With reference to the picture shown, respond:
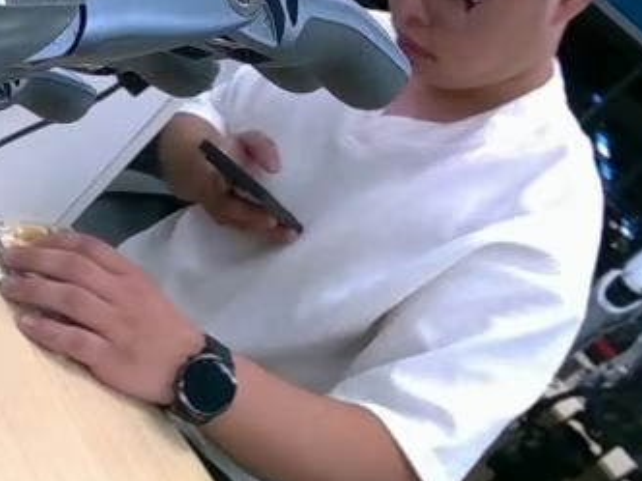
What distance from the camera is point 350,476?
0.640 metres

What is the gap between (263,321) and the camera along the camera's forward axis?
0.762m

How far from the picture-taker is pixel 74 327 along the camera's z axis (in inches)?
21.35

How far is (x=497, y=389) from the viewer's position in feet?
2.258

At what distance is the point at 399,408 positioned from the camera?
670 mm

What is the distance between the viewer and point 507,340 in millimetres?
691

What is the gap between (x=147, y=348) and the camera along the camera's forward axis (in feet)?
1.864

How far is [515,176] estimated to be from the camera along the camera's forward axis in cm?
73.2

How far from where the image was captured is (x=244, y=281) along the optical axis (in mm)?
779
